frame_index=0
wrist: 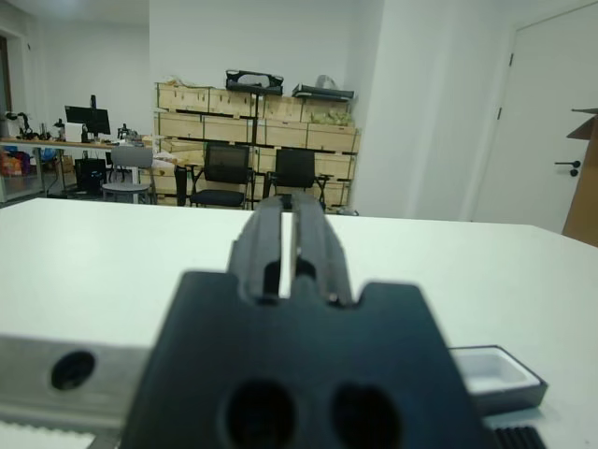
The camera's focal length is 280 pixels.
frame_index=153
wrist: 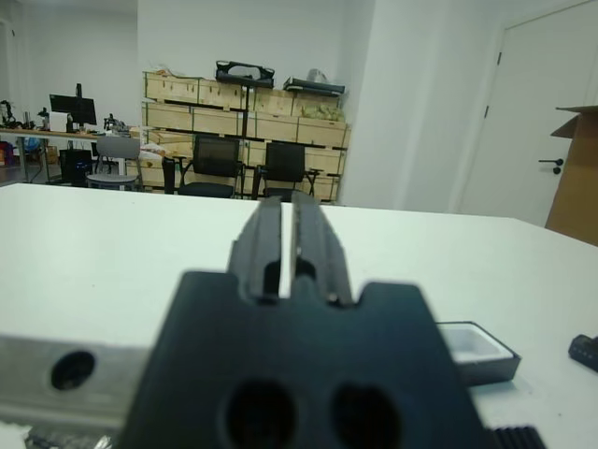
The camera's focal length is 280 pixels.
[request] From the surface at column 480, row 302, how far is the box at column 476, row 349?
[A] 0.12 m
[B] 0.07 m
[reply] A
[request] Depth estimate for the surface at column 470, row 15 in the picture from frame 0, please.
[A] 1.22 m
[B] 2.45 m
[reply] B
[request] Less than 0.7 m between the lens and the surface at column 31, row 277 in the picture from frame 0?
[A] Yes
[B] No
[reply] A
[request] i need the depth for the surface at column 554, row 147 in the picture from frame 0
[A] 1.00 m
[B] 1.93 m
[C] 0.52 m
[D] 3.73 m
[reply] B
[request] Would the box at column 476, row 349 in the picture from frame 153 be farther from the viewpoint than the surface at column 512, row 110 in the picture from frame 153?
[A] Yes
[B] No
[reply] B
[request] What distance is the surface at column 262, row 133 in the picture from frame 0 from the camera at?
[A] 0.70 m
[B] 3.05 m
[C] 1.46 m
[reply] B
